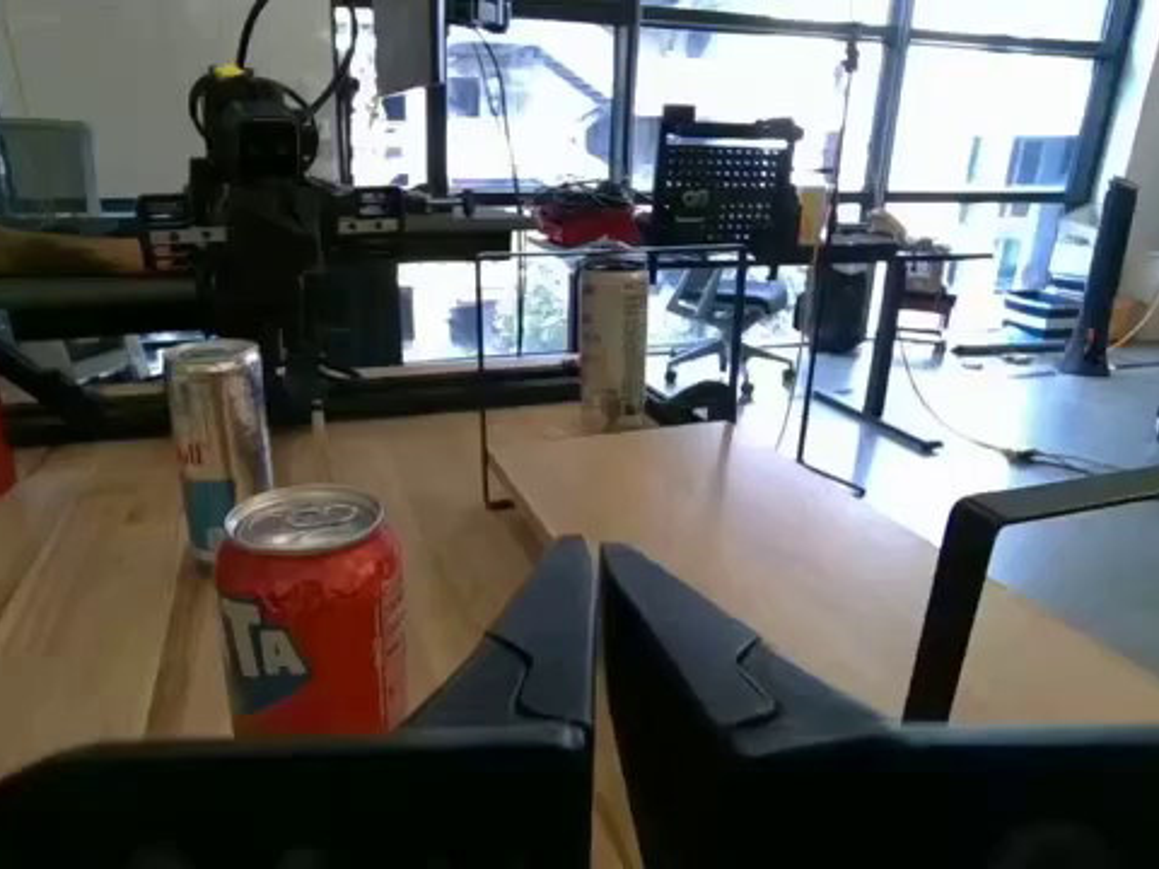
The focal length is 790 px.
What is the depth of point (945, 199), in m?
4.52
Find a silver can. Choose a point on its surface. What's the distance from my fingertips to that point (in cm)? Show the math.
Where the fingertips would meet: at (617, 575), depth ≈ 10.9 cm
Silver can: at (612, 273), depth ≈ 62.3 cm
Ahead = object depth - fingertip depth = 62.3 - 10.9 = 51.4 cm
Right of the fingertips ≈ 4.6 cm
Down from the fingertips ≈ -15.1 cm
Total distance = √(ahead² + right² + down²) = √(51.4² + 4.6² + (-15.1)²) = 53.8 cm
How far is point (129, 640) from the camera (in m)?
0.41
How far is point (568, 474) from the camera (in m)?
0.52
